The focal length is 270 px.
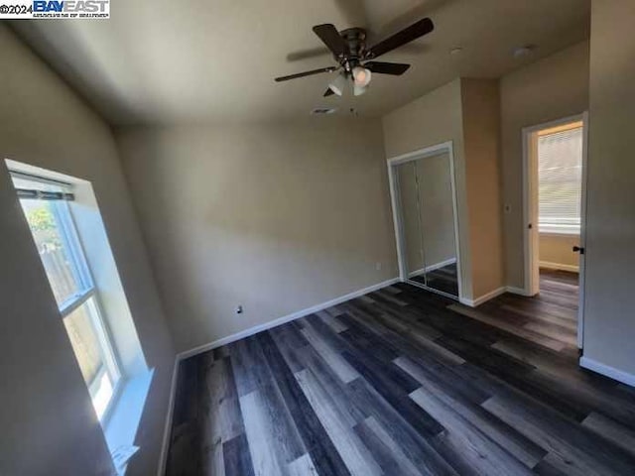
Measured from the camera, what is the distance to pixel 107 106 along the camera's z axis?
2.30 m

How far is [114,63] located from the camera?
1752mm

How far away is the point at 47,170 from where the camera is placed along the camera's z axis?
4.45ft

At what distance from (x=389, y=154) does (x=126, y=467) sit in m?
4.23

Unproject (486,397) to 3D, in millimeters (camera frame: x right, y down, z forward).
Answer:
(1258, 1185, 1972)

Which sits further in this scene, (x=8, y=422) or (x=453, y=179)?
(x=453, y=179)

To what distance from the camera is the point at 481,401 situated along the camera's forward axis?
1945mm

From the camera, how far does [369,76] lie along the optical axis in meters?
1.78

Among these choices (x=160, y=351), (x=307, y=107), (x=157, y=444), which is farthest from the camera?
(x=307, y=107)

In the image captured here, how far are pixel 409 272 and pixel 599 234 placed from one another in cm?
263

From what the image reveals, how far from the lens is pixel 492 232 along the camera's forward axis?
3.36m

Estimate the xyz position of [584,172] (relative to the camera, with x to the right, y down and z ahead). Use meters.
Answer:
(2.10, -0.52, 2.08)

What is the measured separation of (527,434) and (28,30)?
11.8 feet

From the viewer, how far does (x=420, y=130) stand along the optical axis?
349 cm

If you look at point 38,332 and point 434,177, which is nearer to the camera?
point 38,332

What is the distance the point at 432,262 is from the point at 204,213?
3.29 metres

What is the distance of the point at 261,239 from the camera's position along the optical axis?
11.3ft

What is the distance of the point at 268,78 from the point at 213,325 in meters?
2.81

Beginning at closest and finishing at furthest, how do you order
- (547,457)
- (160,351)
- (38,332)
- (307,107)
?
(38,332) → (547,457) → (160,351) → (307,107)

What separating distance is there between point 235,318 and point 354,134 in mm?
3084

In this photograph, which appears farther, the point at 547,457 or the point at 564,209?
the point at 564,209

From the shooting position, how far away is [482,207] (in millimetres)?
3234

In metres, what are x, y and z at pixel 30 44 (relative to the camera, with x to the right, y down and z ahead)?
(-1.55, -1.04, 1.43)
